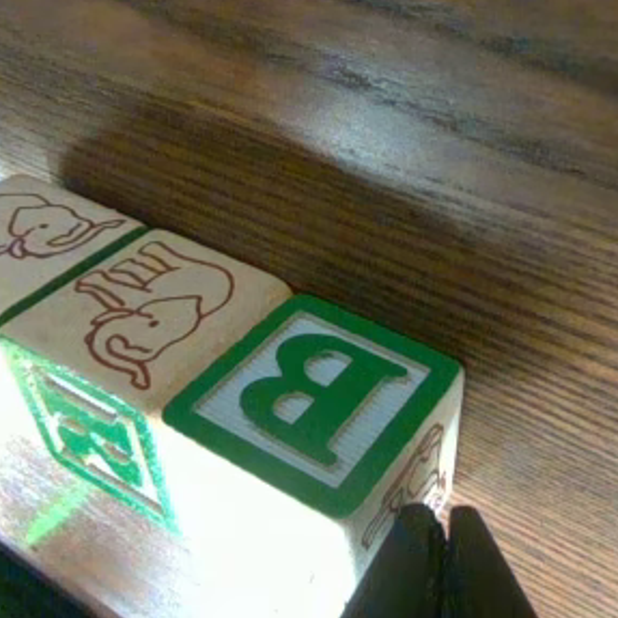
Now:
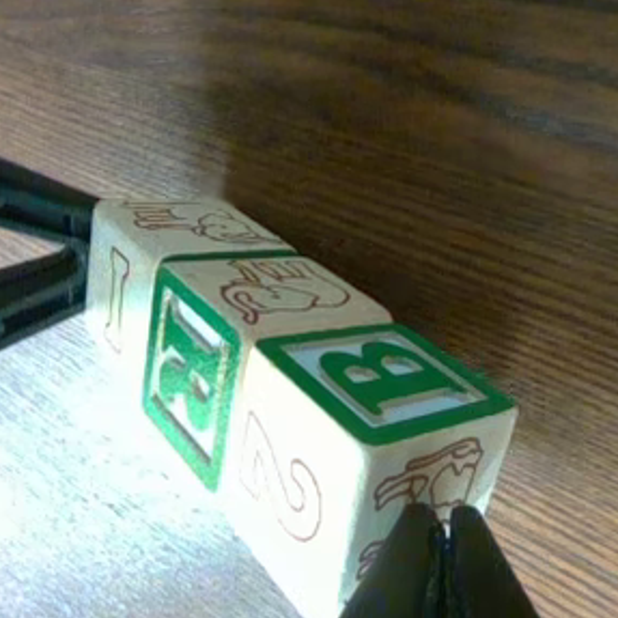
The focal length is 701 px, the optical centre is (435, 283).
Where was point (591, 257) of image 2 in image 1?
[325, 195]
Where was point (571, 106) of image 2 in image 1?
[250, 10]
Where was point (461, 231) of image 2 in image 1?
[199, 164]
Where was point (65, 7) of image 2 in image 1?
out of view
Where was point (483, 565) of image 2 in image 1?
on the gripper
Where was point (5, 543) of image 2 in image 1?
out of view
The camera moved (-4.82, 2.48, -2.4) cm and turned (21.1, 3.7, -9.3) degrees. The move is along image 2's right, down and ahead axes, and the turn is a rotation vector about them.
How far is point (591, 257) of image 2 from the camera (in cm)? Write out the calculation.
Same point in image 1: (325, 195)
Lens distortion: small
Without the rotation = (325, 195) rotated by (-21.1, -3.7, 9.3) degrees = (270, 435)
Parallax in x = 270 − 591 = -321 px
Pixels from centre = 270 − 435 = -165 px
Depth = (focal length × move right − pixels from centre × move ahead) / parallax = (701 × (-4.82) − (-165) × (-2.4)) / (-321) = (-3378.82 − 396) / (-321) = -3774.82 / (-321) = 11.8 cm
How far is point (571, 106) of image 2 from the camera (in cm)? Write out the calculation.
Same point in image 1: (250, 10)
Lens distortion: small
Without the rotation = (250, 10) rotated by (-21.1, -3.7, 9.3) degrees = (240, 250)
Parallax in x = 240 − 571 = -331 px
Pixels from centre = 240 − 435 = -195 px
Depth = (focal length × move right − pixels from centre × move ahead) / parallax = (701 × (-4.82) − (-195) × (-2.4)) / (-331) = (-3378.82 − 468) / (-331) = -3846.82 / (-331) = 11.6 cm
